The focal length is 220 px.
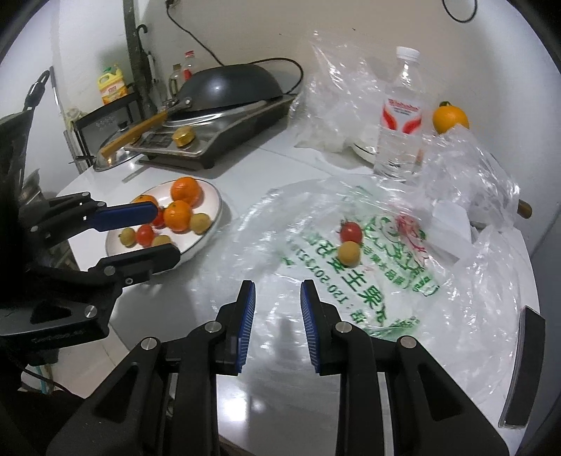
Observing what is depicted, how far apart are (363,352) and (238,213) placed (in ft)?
0.84

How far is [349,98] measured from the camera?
264 millimetres

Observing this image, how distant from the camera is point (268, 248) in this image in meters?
0.22

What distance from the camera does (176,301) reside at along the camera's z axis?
0.20 meters

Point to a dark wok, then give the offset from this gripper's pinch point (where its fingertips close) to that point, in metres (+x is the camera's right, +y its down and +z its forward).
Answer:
(231, 88), offset (-0.106, -0.361, 0.283)

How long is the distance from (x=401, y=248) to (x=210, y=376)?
0.22m

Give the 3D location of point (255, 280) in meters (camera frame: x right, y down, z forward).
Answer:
(-0.023, 0.051, 0.213)

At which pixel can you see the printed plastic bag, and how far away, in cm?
[386, 291], 19.3 cm

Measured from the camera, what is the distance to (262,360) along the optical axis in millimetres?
157

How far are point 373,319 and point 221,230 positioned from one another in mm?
194

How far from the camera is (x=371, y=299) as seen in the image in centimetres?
19.0

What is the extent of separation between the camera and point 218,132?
1.102 feet

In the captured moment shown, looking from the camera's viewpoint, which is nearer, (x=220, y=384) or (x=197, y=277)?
(x=220, y=384)

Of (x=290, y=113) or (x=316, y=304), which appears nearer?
(x=316, y=304)

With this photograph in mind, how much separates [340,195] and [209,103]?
37.7 centimetres

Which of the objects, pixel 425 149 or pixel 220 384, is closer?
pixel 220 384

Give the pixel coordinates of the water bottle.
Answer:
(400, 116)

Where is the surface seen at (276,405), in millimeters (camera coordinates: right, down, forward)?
(-1, 138, 127)

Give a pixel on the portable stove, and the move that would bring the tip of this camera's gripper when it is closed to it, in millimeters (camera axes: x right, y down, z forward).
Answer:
(210, 144), offset (-112, -178, 197)

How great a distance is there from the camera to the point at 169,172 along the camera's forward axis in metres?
0.41

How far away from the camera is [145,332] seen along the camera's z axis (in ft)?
0.57
